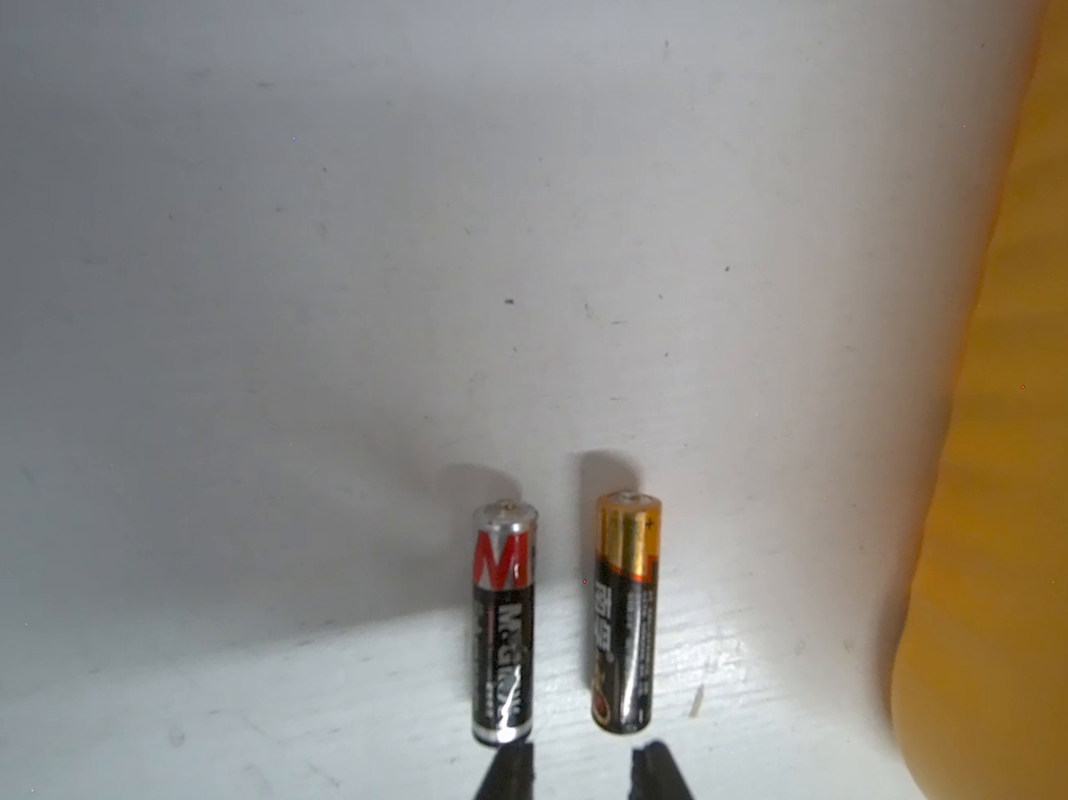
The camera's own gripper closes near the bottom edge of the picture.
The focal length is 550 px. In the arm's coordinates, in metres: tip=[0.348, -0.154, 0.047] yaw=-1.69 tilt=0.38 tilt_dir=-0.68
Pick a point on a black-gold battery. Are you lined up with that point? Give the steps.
Black-gold battery: at (625, 612)
Going straight down, the gripper lands at: (556, 663)
Offset right in the picture ~ 0.012 m
Offset up in the picture ~ 0.017 m
Picture right, in the arm's axes = (cos(yaw), sin(yaw)) = (cos(-1.69), sin(-1.69)) = (-0.119, -0.993)
Picture up, in the arm's axes = (-sin(yaw), cos(yaw)) = (0.993, -0.119)
Move = offset right * picture right + offset up * picture up = 0.012 * (-0.119, -0.993) + 0.017 * (0.993, -0.119) = (0.015, -0.014) m
Goal = tip + move = (0.348, -0.154) + (0.015, -0.014) = (0.363, -0.168) m
Distance to move = sqrt(0.015**2 + (-0.014)**2) = 0.021 m
Lined up (within 0.02 m)? 0.021 >= 0.02, so no
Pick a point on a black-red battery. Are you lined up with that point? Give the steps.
Black-red battery: at (502, 623)
Going straight down, the gripper lands at: (556, 663)
Offset right in the picture ~ -0.013 m
Offset up in the picture ~ 0.016 m
Picture right, in the arm's axes = (cos(yaw), sin(yaw)) = (cos(-1.69), sin(-1.69)) = (-0.119, -0.993)
Picture up, in the arm's axes = (-sin(yaw), cos(yaw)) = (0.993, -0.119)
Move = offset right * picture right + offset up * picture up = -0.013 * (-0.119, -0.993) + 0.016 * (0.993, -0.119) = (0.017, 0.011) m
Goal = tip + move = (0.348, -0.154) + (0.017, 0.011) = (0.365, -0.143) m
Distance to move = sqrt(0.017**2 + 0.011**2) = 0.02025 m
Lined up (within 0.02 m)? 0.02025 >= 0.02, so no
